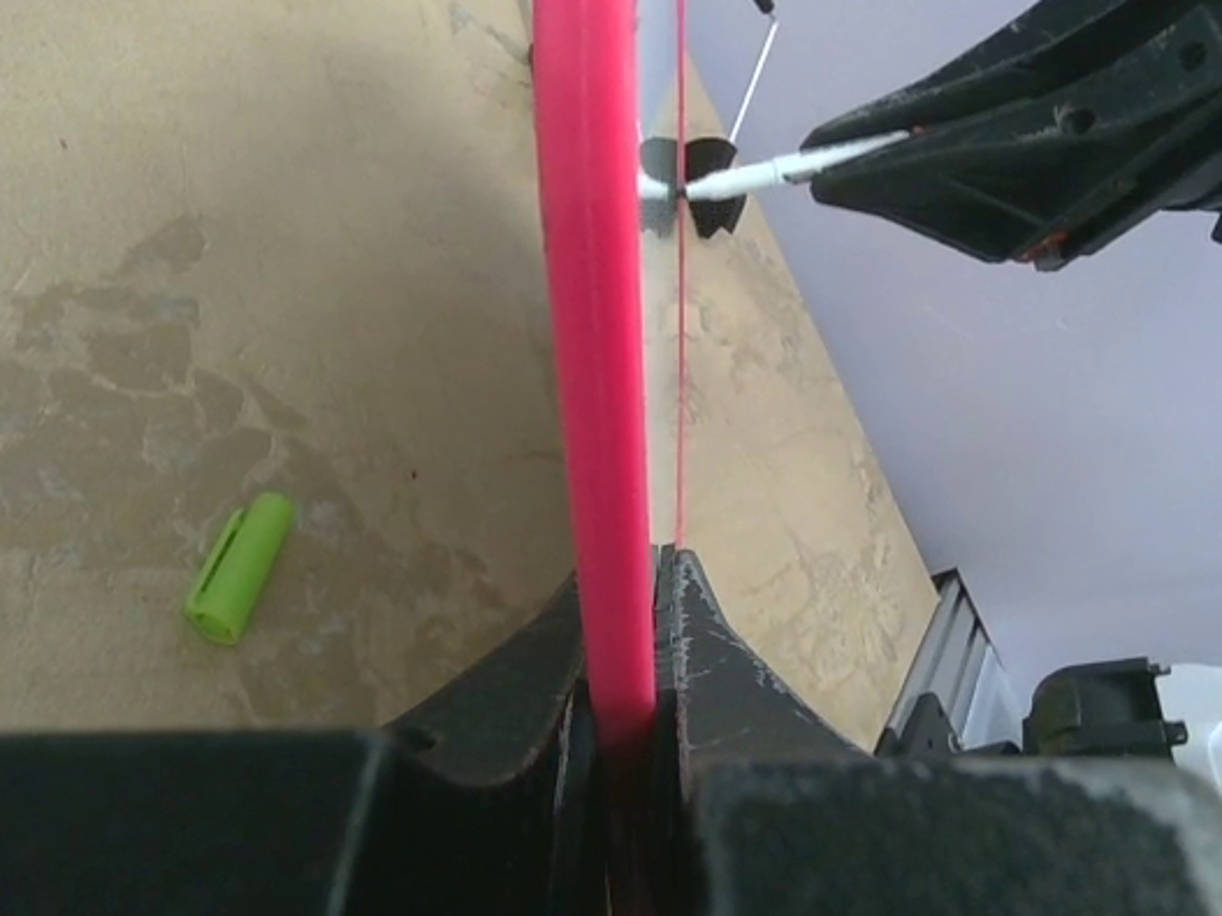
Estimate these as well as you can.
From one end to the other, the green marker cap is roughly 1.7 inches.
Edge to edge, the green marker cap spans 0.6 inches.
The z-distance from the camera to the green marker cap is 9.0 inches.
